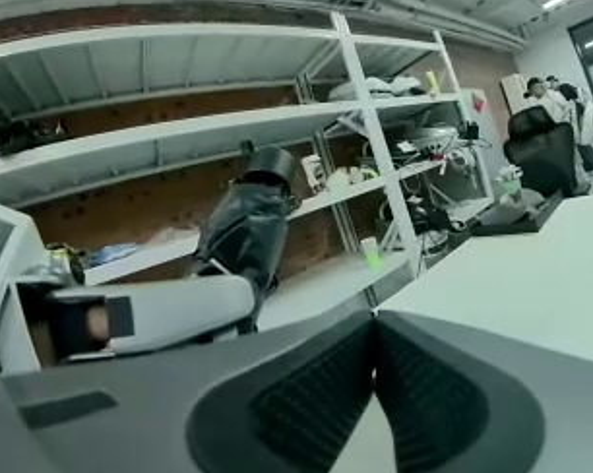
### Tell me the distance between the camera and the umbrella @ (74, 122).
not in view

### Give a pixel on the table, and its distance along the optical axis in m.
(580, 264), 0.39 m

